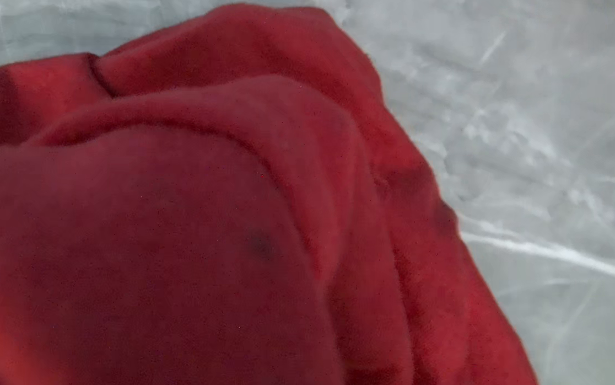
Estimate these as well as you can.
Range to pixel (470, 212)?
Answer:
About 15.2 cm.
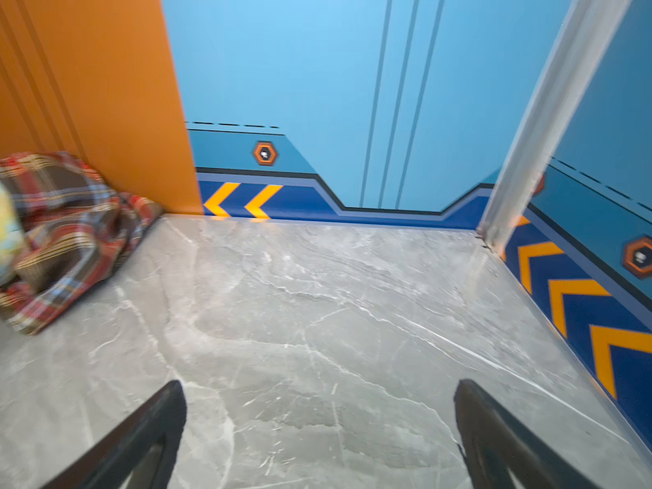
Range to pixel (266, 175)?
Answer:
About 51.6 cm.
